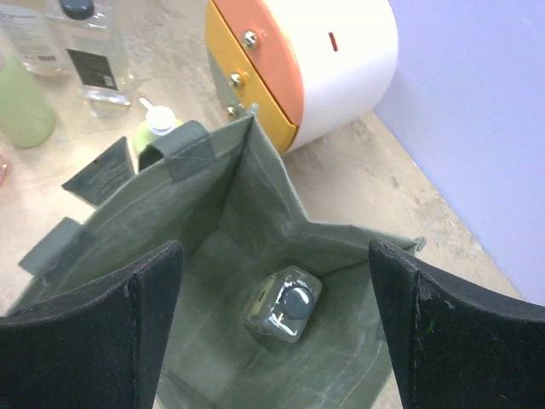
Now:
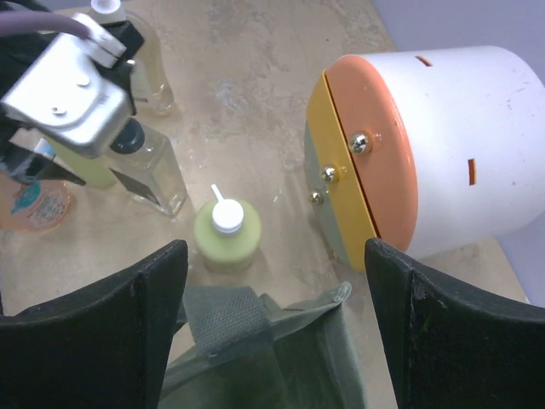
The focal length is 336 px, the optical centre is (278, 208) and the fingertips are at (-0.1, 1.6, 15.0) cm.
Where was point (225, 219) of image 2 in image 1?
[158, 123]
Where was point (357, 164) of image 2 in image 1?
[254, 62]
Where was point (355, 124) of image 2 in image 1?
[243, 25]
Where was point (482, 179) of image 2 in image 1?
[342, 46]
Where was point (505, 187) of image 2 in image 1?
[361, 51]
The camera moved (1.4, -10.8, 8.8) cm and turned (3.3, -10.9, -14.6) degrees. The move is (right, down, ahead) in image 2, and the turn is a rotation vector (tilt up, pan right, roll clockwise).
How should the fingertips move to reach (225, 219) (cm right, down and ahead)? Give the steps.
In image 1: (158, 123)
Lens distortion: small
Without the rotation = (158, 123) rotated by (-3.3, 10.9, 14.6) degrees = (248, 128)
Disparity in y = 128 - 219 = -91 px
Pixels from centre = 128 - 208 = -80 px
Depth = (focal length * move down - pixels from centre * move ahead) / disparity = (336 * (-10.8) - (-80) * 8.8) / (-91) = (-3628.8 - (-704)) / (-91) = -2924.8 / (-91) = 32.1 cm
Right of the camera = (x - centre x) * depth / focal length = (225 - 278) * 32.1 / 336 = -5.1 cm
Down from the camera = (y - centre y) * depth / focal length = (219 - 208) * 32.1 / 336 = 1.1 cm
From the fingertips = (right, down, depth) - fingertips = (-5.1, 1.1, 32.1) - (-0.1, 1.6, 15.0) = (-5.0, -0.5, 17.1) cm
If I closed now, would that point be between the fingertips? no
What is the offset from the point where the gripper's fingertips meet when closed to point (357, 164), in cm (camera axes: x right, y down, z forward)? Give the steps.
In image 1: (254, 62)
Lens distortion: small
Without the rotation = (254, 62) rotated by (-3.3, 10.9, 14.6) degrees = (352, 89)
Disparity in y = 89 - 164 = -75 px
Pixels from centre = 89 - 208 = -119 px
Depth = (focal length * move down - pixels from centre * move ahead) / disparity = (336 * (-10.8) - (-119) * 8.8) / (-75) = (-3628.8 - (-1047.2)) / (-75) = -2581.6 / (-75) = 34.4 cm
Right of the camera = (x - centre x) * depth / focal length = (357 - 278) * 34.4 / 336 = 8.1 cm
Down from the camera = (y - centre y) * depth / focal length = (164 - 208) * 34.4 / 336 = -4.5 cm
From the fingertips = (right, down, depth) - fingertips = (8.1, -4.5, 34.4) - (-0.1, 1.6, 15.0) = (8.2, -6.1, 19.4) cm
If I closed now, would that point be between the fingertips? no
